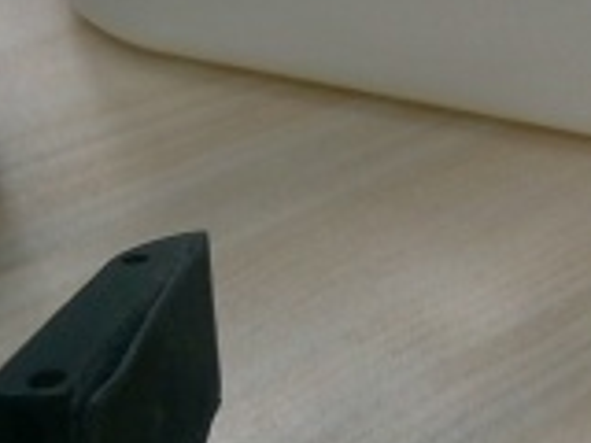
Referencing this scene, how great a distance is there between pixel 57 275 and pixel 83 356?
0.077 metres

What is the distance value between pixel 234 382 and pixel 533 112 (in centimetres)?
8.0

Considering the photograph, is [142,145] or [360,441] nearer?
[360,441]

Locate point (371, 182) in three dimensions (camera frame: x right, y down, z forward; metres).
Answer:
(0.016, -0.008, 0.161)

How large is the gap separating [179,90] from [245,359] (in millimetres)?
63

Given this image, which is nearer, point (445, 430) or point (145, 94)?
point (445, 430)

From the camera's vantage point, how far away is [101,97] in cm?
17.0

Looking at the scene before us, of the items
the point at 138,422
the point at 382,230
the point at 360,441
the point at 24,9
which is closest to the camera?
the point at 138,422

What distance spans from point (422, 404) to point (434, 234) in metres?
0.035

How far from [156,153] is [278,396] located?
56 mm

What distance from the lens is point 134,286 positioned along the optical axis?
0.086 metres

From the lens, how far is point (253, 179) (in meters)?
0.160

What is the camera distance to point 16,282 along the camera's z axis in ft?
0.476

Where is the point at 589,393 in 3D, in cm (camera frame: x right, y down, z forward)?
(5.2, 3.1, 13.6)

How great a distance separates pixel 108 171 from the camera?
0.524ft

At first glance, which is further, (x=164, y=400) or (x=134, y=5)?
(x=134, y=5)

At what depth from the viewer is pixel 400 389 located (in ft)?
0.444

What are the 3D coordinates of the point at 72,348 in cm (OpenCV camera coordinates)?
(-1.9, 1.1, 7.4)

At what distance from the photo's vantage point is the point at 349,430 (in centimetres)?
13.1

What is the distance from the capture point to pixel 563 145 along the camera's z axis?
16.9 cm

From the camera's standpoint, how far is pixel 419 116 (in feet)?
0.562

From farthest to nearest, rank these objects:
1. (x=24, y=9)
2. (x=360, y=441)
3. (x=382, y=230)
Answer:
(x=24, y=9)
(x=382, y=230)
(x=360, y=441)
